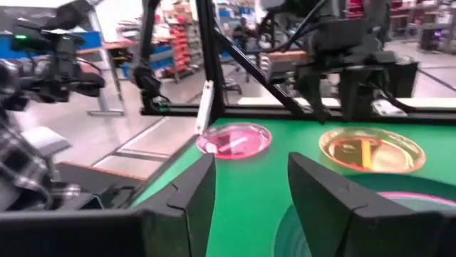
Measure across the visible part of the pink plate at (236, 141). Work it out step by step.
Actual size ≈ 15.3 cm
Edge pixels: (198, 147), (270, 135)
Apparent size = √((270 - 198)² + (147 - 135)²) = 73 px
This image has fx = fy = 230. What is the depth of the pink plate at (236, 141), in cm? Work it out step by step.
Depth = focal length × actual size / apparent size = 230 × 15.3 / 73 = 48.2 cm
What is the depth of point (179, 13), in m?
4.546
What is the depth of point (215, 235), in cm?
28.2
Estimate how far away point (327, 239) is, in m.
0.072
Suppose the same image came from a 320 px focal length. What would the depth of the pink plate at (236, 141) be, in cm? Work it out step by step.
Depth = focal length × actual size / apparent size = 320 × 15.3 / 73 = 67.1 cm
